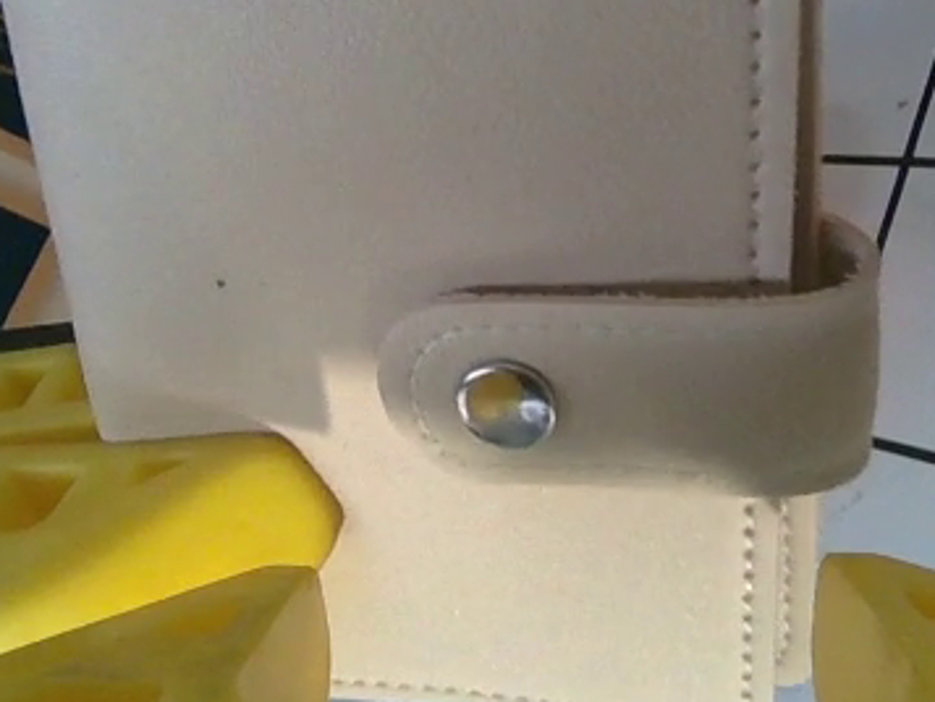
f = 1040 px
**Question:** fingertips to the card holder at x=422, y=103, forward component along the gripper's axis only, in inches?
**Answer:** About 0.7 in along the axis.

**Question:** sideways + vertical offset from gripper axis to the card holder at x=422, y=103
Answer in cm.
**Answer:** Move 1.2 cm left and 4.2 cm up.

